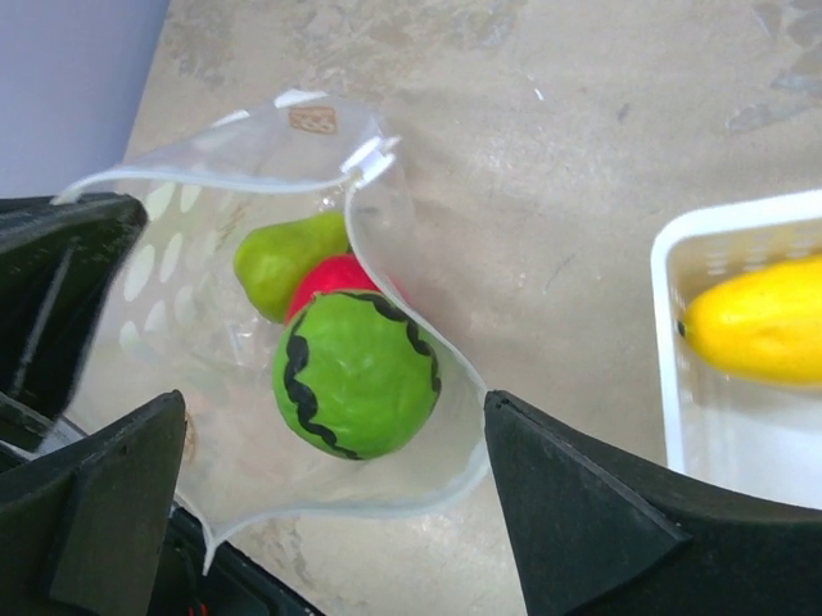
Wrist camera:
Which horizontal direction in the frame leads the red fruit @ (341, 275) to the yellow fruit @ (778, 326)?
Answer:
right
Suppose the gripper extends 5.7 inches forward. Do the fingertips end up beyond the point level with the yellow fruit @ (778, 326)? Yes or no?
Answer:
Yes.
